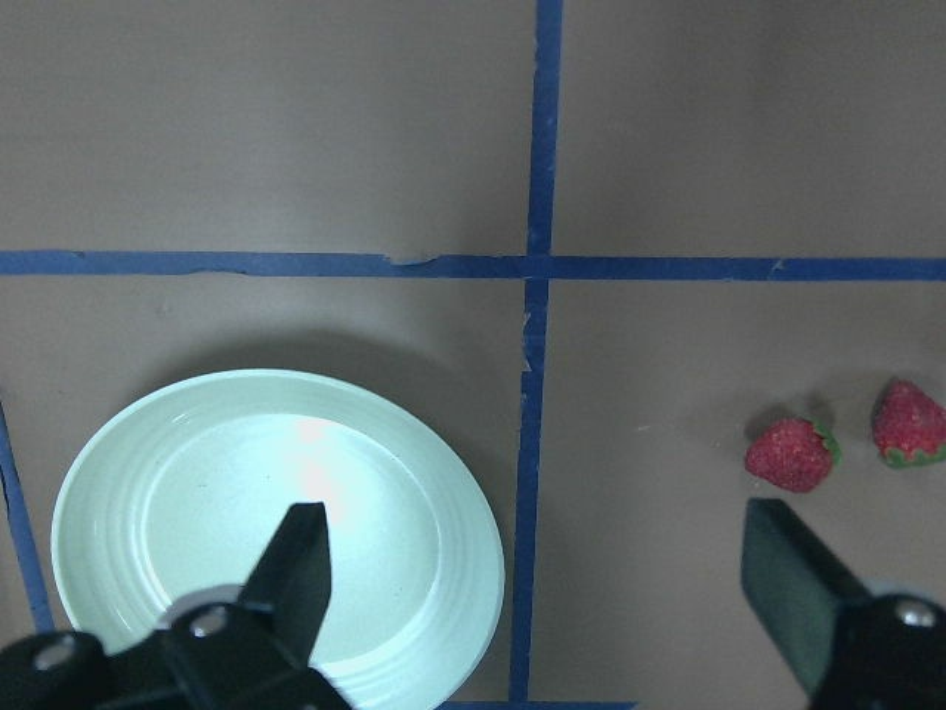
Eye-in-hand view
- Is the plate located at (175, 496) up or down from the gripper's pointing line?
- down
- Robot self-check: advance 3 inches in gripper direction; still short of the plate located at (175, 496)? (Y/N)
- Y
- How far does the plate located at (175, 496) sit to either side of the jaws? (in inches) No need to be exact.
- left by 6 inches
